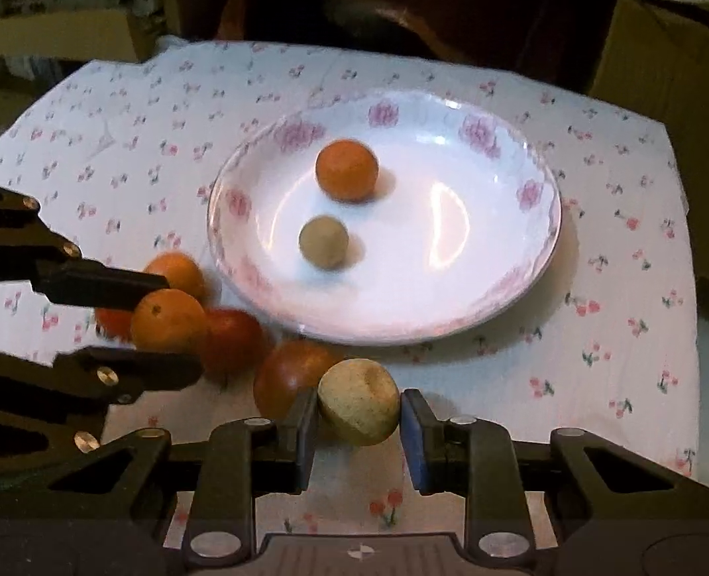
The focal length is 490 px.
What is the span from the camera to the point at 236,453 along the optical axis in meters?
0.08

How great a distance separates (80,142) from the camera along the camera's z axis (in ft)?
1.13

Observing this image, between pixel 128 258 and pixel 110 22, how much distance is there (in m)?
0.29

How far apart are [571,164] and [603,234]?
6.1 centimetres

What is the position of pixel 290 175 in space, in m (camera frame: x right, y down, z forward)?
(-0.038, -0.066, 0.285)

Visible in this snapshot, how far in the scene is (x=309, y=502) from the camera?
18.6 centimetres

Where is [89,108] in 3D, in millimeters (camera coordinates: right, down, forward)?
(-238, -160, 374)

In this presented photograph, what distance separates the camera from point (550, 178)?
0.24 m

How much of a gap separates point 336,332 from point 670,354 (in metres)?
0.17

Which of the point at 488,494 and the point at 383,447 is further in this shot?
the point at 383,447

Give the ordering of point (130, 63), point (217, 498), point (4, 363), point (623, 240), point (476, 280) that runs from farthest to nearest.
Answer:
point (130, 63)
point (623, 240)
point (476, 280)
point (4, 363)
point (217, 498)

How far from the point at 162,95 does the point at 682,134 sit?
43.8cm

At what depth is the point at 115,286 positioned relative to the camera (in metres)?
0.17

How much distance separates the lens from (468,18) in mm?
395

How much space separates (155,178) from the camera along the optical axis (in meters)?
0.31

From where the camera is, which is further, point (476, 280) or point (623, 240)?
point (623, 240)

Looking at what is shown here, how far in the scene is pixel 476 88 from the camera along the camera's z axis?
1.130 ft

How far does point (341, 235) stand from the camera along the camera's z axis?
23.9cm

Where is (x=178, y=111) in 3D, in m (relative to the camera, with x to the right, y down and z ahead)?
(-0.141, -0.140, 0.359)

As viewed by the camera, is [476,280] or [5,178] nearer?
[476,280]

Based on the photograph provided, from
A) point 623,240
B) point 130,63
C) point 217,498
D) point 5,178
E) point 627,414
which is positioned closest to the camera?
point 217,498

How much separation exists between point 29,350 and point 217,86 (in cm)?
25.7

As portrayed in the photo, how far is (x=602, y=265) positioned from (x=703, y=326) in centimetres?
42.9
